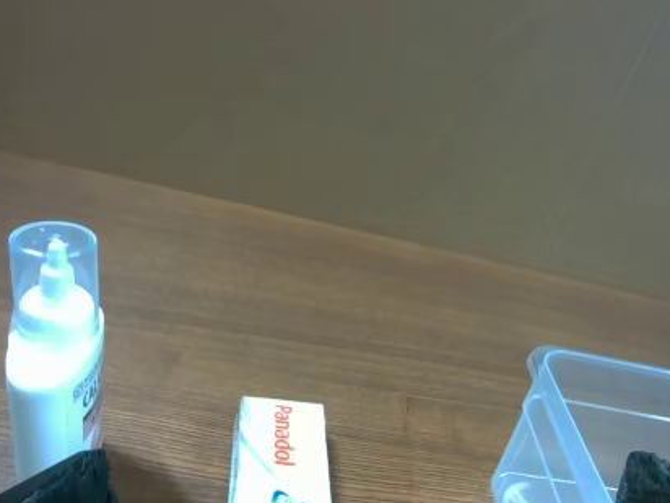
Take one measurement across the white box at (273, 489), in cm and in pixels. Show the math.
Physical size ~ 4.9 cm
Edges: (230, 489), (329, 489)
Size in pixels = 329 - 230 = 99 px
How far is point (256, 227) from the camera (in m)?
0.564
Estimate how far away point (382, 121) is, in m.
0.552
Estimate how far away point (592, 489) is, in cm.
21.1
